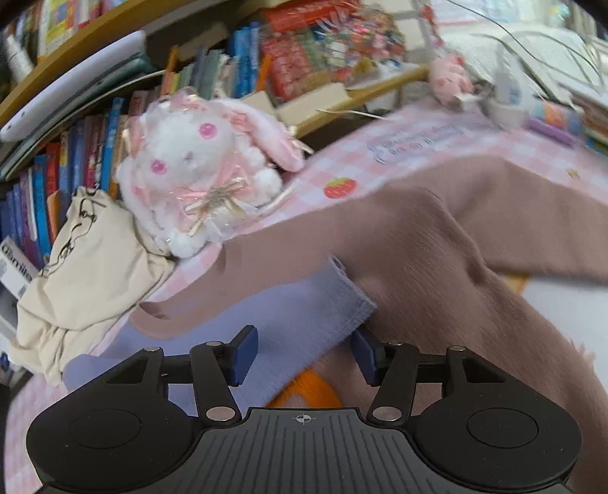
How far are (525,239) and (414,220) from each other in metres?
0.103

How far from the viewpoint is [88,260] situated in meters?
0.295

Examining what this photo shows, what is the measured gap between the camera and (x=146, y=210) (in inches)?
11.20

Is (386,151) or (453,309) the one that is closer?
(453,309)

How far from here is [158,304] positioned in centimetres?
26.8

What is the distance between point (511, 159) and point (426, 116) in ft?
0.579

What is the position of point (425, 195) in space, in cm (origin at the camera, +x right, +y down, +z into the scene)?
(7.3, -4.0, 15.7)

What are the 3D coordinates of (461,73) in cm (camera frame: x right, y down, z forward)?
(26.0, -31.3, 34.0)

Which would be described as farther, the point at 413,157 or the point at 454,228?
the point at 413,157

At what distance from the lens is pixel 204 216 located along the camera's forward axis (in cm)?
29.8

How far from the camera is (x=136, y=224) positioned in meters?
0.303

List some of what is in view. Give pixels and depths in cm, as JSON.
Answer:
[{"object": "plush rabbit", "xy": [198, 178], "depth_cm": 27.2}, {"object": "bundled cloth", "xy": [83, 274], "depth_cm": 29.1}, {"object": "bookshelf", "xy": [76, 151], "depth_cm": 29.2}]

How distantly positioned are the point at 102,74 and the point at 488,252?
438 millimetres

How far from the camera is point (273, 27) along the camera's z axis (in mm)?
337

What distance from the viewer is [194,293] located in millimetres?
257

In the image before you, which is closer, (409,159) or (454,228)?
(454,228)

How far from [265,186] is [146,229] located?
151 mm

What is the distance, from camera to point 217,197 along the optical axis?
0.294 metres
